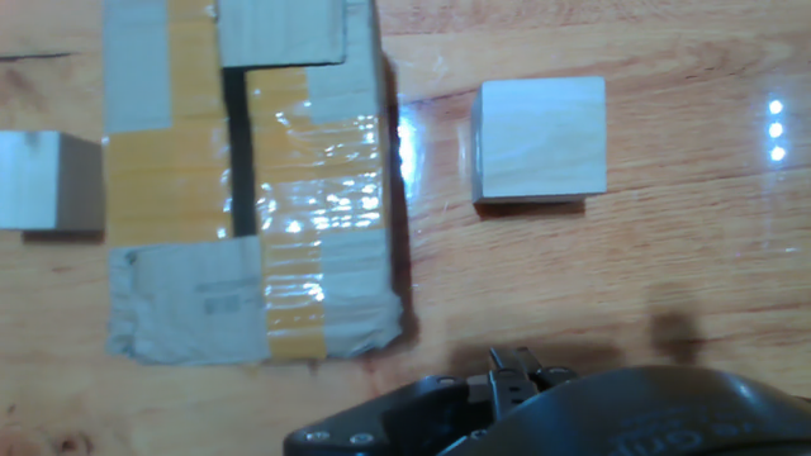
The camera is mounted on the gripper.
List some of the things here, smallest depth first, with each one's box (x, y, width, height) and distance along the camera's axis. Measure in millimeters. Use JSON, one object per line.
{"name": "taped cardboard box", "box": [108, 0, 292, 365], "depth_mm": 224}
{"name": "white cube block", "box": [471, 76, 136, 127], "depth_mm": 283}
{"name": "white cube block", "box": [0, 132, 104, 100], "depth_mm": 294}

